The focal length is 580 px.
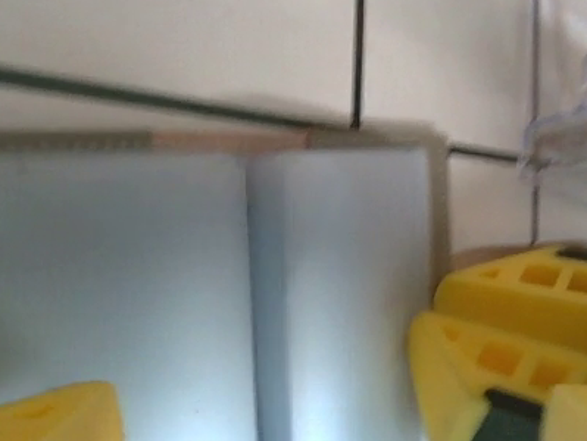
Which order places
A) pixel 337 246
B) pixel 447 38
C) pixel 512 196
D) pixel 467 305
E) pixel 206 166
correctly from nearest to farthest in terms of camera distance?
pixel 206 166
pixel 337 246
pixel 467 305
pixel 447 38
pixel 512 196

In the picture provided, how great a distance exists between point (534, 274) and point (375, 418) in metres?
0.064

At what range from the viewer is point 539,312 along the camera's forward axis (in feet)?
0.525

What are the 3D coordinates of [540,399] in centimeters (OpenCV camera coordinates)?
(5.5, 4.0, 12.8)

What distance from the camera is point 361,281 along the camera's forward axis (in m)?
0.153

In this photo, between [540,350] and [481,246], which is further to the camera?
[481,246]

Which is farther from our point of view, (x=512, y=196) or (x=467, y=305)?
(x=512, y=196)

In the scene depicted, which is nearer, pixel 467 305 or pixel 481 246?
pixel 467 305

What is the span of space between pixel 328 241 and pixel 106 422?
71 millimetres

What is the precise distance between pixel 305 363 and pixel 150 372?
0.038 metres

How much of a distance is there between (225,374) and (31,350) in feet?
0.137

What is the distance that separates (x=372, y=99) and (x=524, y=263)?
0.067 metres

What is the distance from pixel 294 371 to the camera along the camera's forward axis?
0.139m

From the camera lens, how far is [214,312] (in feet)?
0.426

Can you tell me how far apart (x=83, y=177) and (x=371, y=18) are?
0.332ft

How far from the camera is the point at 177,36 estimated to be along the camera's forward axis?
13.3 cm

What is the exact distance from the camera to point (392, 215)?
0.529 ft

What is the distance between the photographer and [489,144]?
20.8 centimetres

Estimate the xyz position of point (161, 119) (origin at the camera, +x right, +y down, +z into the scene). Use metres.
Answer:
(-0.030, -0.023, 0.131)

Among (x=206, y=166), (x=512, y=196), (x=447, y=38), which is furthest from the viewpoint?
(x=512, y=196)

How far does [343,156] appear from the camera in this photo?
14.8 cm

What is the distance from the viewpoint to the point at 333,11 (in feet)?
0.530

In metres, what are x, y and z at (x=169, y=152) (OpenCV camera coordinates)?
(-0.028, -0.016, 0.133)
